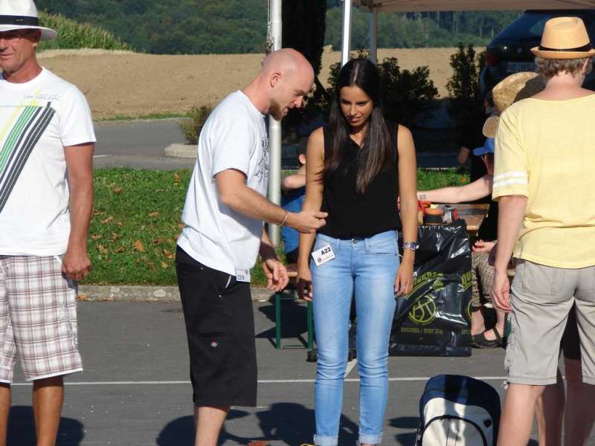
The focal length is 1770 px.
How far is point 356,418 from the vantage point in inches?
385

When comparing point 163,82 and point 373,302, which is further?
point 163,82

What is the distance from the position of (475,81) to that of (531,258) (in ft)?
83.3

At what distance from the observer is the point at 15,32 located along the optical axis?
7621 mm

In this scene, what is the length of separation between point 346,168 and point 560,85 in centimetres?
142

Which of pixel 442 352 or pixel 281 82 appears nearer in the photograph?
pixel 281 82

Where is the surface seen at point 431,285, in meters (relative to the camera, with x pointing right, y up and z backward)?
(0.92, -0.43, -12.21)

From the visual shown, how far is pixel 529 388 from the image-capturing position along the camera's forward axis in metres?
7.17

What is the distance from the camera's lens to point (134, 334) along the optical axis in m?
13.4

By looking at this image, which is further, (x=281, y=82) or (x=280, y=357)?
(x=280, y=357)

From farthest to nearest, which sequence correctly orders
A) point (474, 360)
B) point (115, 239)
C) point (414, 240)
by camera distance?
point (115, 239) → point (474, 360) → point (414, 240)

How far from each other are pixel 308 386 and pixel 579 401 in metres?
3.52

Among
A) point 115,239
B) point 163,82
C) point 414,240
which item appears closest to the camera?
point 414,240

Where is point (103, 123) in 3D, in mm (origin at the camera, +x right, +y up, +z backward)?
(-4688, 2421, -42916)

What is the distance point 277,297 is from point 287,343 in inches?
31.3

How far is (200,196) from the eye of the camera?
759 centimetres

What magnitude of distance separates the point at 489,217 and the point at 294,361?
1.65 m

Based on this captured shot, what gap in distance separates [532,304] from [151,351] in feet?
19.2

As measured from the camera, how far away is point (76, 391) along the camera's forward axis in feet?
35.5

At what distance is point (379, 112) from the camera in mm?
8191

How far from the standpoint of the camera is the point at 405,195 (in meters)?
8.26

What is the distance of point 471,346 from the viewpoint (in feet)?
41.0

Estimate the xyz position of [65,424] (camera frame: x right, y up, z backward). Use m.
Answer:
(-1.27, -1.10, -9.68)
